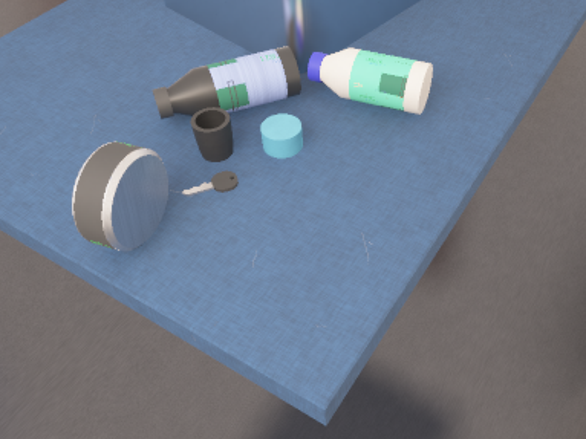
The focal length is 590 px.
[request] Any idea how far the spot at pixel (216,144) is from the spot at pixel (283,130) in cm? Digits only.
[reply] 6.4
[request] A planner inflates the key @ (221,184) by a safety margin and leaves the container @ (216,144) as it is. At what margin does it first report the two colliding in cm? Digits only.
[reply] 1.8
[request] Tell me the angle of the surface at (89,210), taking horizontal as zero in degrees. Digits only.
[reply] 60
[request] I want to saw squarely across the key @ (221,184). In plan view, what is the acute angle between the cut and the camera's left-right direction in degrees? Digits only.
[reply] 76
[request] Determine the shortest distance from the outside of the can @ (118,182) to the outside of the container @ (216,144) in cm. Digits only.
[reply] 5.4
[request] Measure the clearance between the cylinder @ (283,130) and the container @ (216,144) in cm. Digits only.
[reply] 2.7
